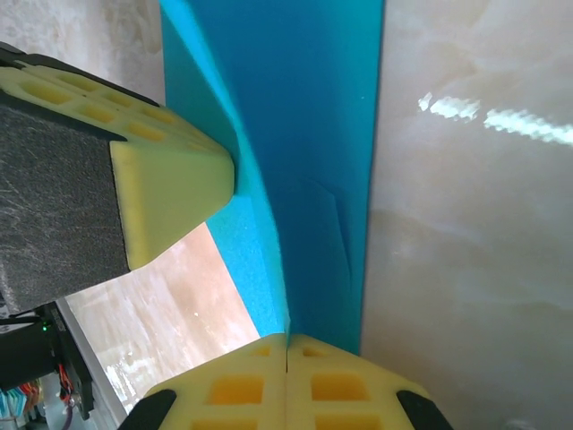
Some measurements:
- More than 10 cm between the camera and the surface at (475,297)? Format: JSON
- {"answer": false}
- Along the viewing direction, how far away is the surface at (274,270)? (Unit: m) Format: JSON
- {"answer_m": 0.105}
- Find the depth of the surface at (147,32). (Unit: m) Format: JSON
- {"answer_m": 0.139}
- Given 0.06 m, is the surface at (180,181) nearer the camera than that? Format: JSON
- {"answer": false}
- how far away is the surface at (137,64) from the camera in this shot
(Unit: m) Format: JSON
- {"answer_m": 0.150}
